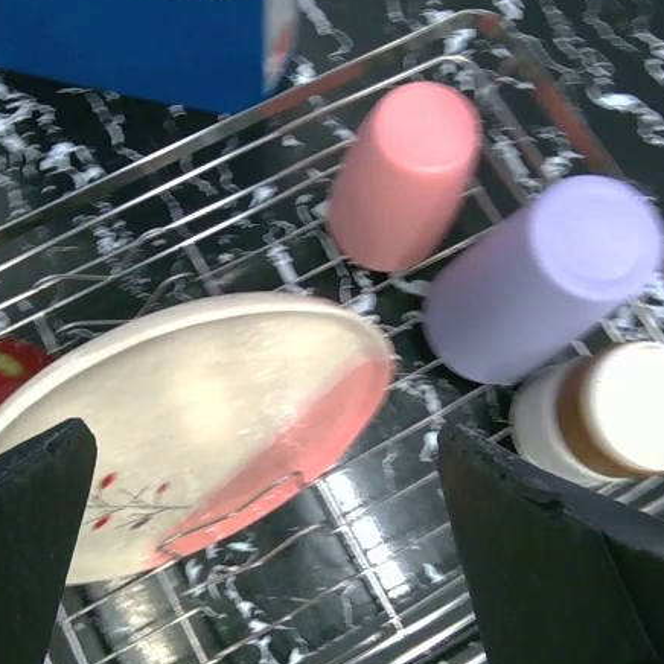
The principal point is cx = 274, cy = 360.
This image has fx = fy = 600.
Input: Compute the position of the cup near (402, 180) relative to the camera in centimetres. Axis convention: x right, y up, z backward.
Output: 6.4, 9.0, -29.5
